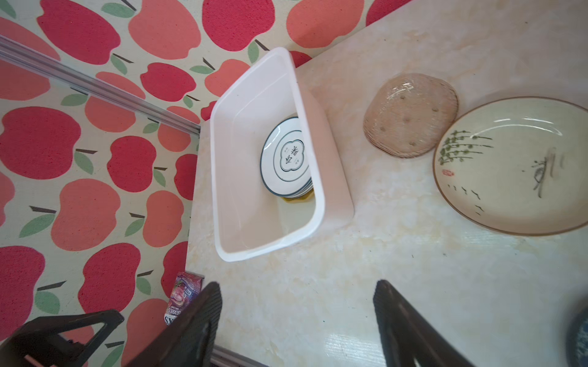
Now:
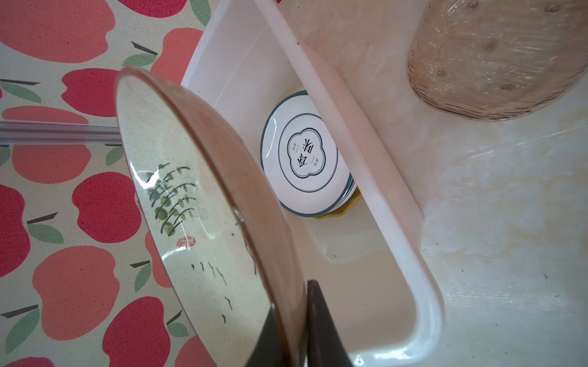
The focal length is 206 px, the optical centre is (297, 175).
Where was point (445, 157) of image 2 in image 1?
[373, 175]
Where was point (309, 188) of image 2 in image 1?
[286, 178]
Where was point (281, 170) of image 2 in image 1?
[272, 162]
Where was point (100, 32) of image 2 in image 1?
[187, 47]
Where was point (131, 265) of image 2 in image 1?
[130, 214]
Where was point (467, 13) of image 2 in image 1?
[400, 101]
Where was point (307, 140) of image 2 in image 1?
[295, 147]
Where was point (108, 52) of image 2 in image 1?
[185, 58]
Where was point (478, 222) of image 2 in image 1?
[383, 218]
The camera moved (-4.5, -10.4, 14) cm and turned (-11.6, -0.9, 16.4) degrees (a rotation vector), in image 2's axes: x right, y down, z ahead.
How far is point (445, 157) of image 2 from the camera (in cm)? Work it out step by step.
Match in image 1: (373, 175)
Lens distortion: small
Corrected for the turn = (373, 175) rotated by (11.6, 0.9, -16.4) degrees = (370, 110)
Disparity in x = 370 − 445 = -75 px
Pixels from centre = 370 − 297 = 73 px
Depth = (focal length × move right − pixels from centre × move ahead) / disparity = (206 × (-4.5) − 73 × 14) / (-75) = (-927 − 1022) / (-75) = -1949 / (-75) = 26.0 cm
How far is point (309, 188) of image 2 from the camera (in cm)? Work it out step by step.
Match in image 1: (286, 178)
Lens distortion: small
Corrected for the turn = (286, 178) rotated by (11.6, 0.9, -16.4) degrees = (284, 139)
Disparity in y = 139 − 188 = -49 px
Pixels from centre = 139 − 175 = -36 px
Depth = (focal length × move down − pixels from centre × move ahead) / disparity = (206 × (-10.4) − (-36) × 14) / (-49) = (-2142.4 − (-504)) / (-49) = -1638.4 / (-49) = 33.4 cm
